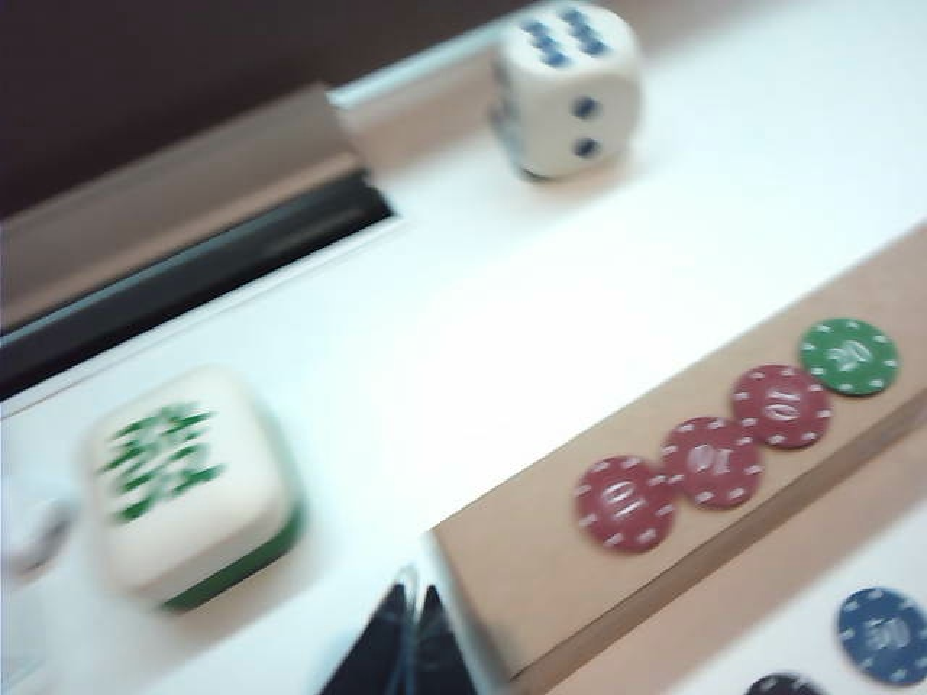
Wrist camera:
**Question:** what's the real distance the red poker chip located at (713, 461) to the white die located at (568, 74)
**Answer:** Approx. 10.1in.

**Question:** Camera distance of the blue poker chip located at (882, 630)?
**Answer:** Approx. 11.0in.

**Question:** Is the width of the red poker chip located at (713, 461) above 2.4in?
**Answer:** No.

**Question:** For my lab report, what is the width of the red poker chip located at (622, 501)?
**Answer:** Approx. 1.4in.

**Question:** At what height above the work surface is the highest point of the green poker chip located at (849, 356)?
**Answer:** Approx. 2.7in.

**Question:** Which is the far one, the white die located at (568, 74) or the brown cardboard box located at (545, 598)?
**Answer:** The white die.

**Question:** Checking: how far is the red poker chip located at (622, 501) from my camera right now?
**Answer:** Approx. 10.2in.

